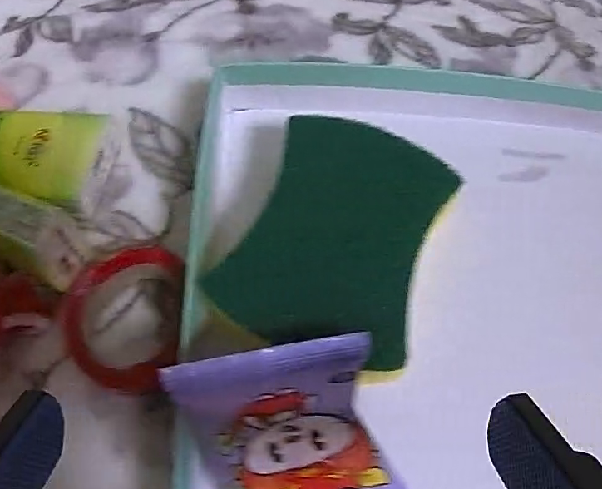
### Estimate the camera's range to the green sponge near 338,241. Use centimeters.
~18.1 centimeters.

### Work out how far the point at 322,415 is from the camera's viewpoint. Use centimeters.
~14.0 centimeters.

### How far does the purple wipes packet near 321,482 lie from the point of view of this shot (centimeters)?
~14.3 centimeters.

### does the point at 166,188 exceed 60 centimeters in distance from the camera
No.

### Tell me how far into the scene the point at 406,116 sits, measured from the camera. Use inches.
~9.6 inches.

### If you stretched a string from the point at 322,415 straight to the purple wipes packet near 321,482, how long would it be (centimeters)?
~2.4 centimeters.

